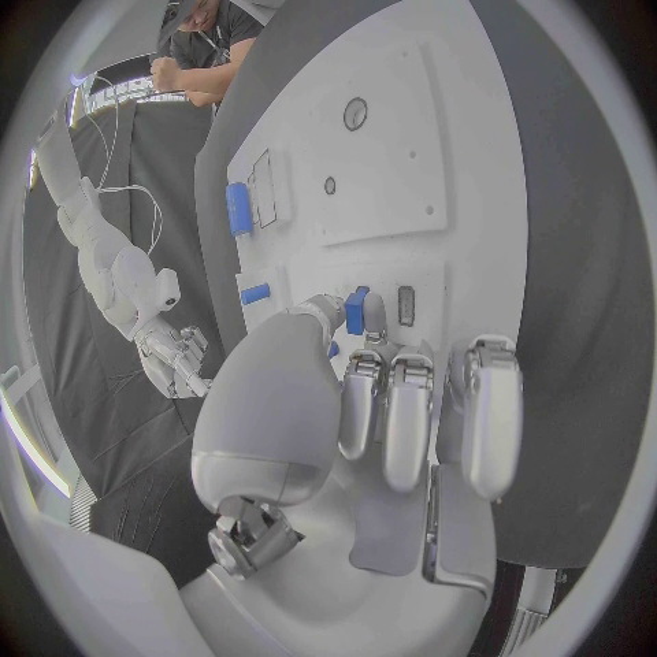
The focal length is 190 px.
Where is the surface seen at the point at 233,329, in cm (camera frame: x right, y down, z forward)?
(-27.1, -0.2, 47.3)

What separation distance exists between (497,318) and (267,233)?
0.259m

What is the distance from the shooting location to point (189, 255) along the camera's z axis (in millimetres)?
881

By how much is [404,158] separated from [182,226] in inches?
48.47

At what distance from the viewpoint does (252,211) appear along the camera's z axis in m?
0.234

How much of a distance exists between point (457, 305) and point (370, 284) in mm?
66

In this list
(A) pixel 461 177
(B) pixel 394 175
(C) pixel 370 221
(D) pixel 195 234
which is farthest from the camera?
(D) pixel 195 234

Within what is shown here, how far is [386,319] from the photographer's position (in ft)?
0.464

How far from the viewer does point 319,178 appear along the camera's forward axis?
0.145m

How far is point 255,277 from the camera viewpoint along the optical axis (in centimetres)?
26.1

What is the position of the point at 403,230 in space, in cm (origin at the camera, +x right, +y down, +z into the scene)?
(4.7, -5.3, 11.2)

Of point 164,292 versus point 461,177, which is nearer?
point 461,177

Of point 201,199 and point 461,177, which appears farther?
point 201,199

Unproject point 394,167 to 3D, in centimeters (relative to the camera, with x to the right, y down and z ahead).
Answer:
(4.2, -8.6, 10.2)

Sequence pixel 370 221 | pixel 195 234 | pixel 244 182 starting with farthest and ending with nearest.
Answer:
pixel 195 234
pixel 244 182
pixel 370 221

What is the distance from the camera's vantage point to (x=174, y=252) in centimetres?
82.0

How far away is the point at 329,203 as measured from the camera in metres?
0.146

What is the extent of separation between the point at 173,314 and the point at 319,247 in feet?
3.846

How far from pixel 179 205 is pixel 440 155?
1.284 meters

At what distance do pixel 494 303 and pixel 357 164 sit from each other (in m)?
0.122

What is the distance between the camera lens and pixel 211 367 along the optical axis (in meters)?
1.103

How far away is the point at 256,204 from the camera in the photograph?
213 millimetres

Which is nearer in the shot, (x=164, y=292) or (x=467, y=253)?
(x=467, y=253)
